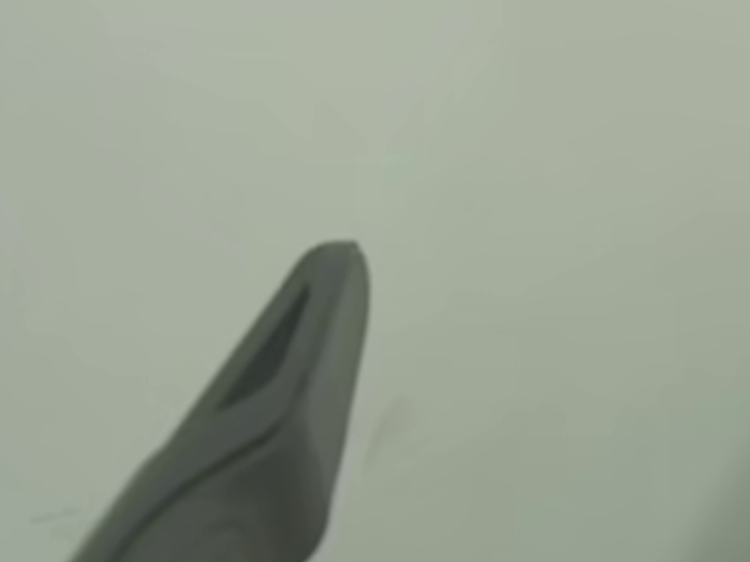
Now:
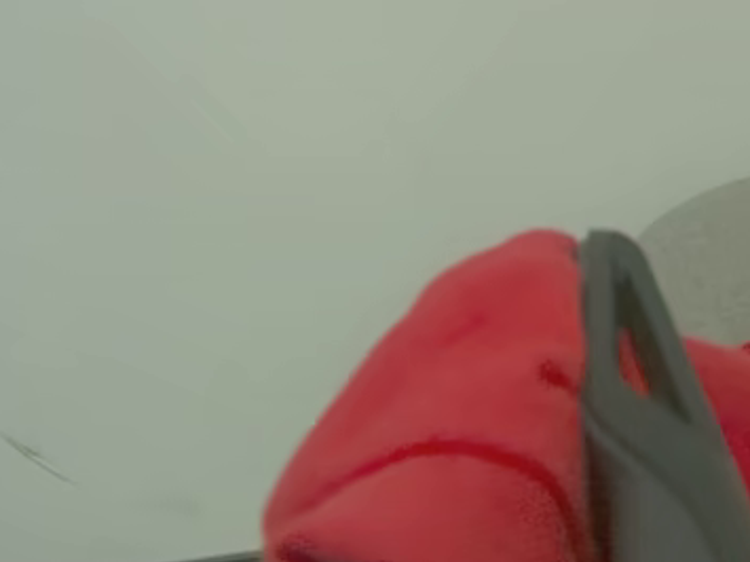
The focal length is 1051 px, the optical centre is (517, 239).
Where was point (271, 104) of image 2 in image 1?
out of view
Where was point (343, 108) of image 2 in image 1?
[471, 12]
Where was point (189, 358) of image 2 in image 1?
[135, 343]
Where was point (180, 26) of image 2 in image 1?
out of view
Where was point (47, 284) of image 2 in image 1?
out of view
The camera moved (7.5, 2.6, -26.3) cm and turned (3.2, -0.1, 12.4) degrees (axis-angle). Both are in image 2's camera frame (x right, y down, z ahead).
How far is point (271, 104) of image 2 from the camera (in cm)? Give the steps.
In image 1: out of view, so can't triangulate
Depth: about 62.5 cm
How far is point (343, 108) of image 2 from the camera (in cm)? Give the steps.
In image 1: (471, 12)
Lens distortion: small
Corrected for the turn = (471, 12) rotated by (-3.2, 0.1, -12.4) degrees = (432, 87)
Parallax in x = 432 - 343 = 89 px
Pixels from centre = 432 - 517 = -85 px
Depth = (focal length * move right - pixels from centre * move ahead) / parallax = (1051 * 7.5 - (-85) * (-26.3)) / 89 = (7882.5 - 2235.5) / 89 = 5647 / 89 = 63.4 cm
